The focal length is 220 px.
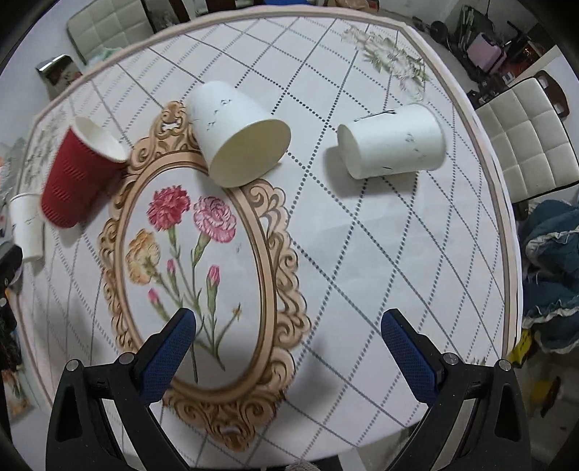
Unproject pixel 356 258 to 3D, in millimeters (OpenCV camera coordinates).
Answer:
(61, 21, 199)

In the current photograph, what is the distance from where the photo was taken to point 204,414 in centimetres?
16.7

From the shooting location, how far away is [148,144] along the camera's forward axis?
0.658ft

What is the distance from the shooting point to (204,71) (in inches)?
8.56

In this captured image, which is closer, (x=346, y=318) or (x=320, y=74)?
(x=346, y=318)

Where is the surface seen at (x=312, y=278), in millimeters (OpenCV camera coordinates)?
(20, 37, 194)

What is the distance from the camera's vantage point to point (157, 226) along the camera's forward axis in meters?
0.191

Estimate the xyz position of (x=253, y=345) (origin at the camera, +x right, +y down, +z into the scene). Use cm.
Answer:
(-3.3, 9.8, 18.2)

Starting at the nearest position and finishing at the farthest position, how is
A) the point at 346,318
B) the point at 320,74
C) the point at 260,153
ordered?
the point at 260,153 → the point at 346,318 → the point at 320,74

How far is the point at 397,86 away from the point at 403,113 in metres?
0.137

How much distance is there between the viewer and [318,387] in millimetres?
180

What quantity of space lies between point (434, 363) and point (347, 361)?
14.5 centimetres

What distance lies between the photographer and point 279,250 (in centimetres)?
19.5

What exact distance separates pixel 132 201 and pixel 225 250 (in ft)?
0.387

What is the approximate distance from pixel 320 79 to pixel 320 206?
166 mm

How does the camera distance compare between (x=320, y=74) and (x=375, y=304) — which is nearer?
(x=375, y=304)

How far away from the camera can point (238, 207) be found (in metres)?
0.197

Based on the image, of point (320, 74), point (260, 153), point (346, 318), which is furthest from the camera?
point (320, 74)

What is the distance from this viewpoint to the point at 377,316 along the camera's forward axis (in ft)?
0.633

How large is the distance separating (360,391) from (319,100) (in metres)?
0.317

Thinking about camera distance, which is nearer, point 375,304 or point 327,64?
point 375,304

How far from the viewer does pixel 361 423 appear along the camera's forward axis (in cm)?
17.5

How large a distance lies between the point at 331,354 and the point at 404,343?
0.121m
